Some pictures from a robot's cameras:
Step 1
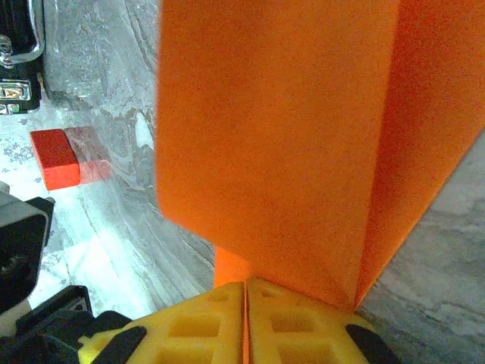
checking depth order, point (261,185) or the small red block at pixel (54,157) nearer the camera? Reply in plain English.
Of the small red block at pixel (54,157) and point (261,185), the one nearer the lens is point (261,185).
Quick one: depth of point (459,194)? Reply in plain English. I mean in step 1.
Seen from the camera, point (459,194) lies at a depth of 4.7cm.
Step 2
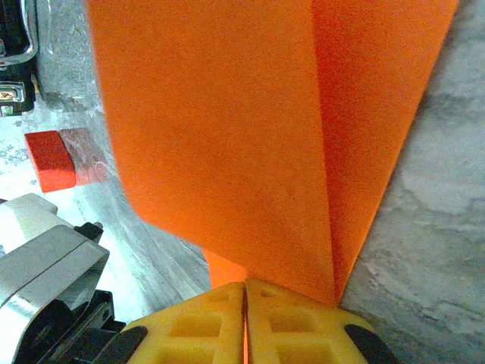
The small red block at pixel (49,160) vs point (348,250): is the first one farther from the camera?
Yes
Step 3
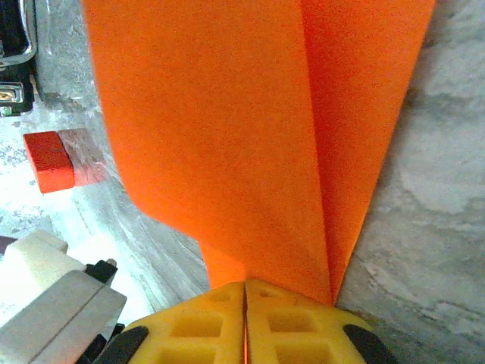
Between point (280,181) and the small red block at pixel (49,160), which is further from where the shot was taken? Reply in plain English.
Of the small red block at pixel (49,160) and point (280,181), the more remote from the camera is the small red block at pixel (49,160).
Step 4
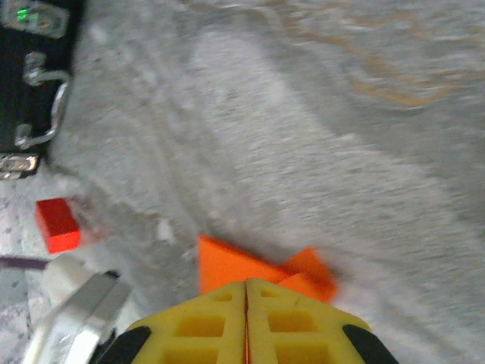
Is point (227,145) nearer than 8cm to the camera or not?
No
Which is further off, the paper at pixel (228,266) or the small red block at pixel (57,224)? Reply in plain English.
Depth comparison of the paper at pixel (228,266) and the small red block at pixel (57,224): the farther is the small red block.
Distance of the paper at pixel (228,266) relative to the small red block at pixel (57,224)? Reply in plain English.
Between the small red block at pixel (57,224) and the paper at pixel (228,266), the distance is 26.4cm.
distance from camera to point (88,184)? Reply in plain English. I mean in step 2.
Seen from the camera, point (88,184) lies at a depth of 25.4cm.
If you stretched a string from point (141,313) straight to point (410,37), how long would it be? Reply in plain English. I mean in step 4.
Measured point to point, point (141,313) and point (410,37) are 26.2cm apart.
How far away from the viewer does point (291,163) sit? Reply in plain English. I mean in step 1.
Seen from the camera, point (291,163) lies at a depth of 7.1cm.
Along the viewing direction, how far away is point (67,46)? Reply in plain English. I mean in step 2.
The estimated depth of point (67,46) from the camera is 20.7cm.
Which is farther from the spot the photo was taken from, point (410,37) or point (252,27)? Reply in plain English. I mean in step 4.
Of point (410,37) and point (252,27), the camera is farther from point (252,27).
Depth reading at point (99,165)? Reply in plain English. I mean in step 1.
The distance from the camera to point (99,165) is 22.4cm.
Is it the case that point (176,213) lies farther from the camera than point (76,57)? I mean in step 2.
No
